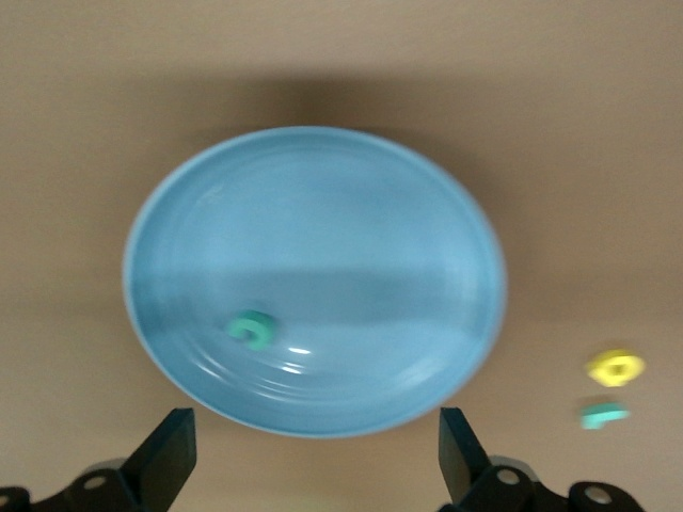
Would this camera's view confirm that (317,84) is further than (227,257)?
No

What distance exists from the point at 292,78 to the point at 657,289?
0.243 meters

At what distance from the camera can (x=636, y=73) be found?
0.188 m

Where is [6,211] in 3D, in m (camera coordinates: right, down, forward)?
(-0.183, -0.027, 0.222)

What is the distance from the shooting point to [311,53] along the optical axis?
18.4 centimetres

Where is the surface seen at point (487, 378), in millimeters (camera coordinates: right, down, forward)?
(98, 81, 284)

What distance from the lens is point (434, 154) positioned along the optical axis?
207 mm

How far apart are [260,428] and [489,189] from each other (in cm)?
19.9

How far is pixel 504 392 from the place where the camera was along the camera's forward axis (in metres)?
0.290

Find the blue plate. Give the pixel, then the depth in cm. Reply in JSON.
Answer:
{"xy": [320, 212], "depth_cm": 21.6}

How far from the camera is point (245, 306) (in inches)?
9.67

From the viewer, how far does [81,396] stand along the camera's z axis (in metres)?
0.292

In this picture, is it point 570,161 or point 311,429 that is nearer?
point 570,161

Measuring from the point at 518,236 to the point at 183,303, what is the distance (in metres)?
0.195

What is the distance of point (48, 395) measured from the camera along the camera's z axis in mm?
291

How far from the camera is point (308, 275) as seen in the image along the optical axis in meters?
0.236

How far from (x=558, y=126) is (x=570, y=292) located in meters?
0.103

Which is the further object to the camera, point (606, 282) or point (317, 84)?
point (606, 282)
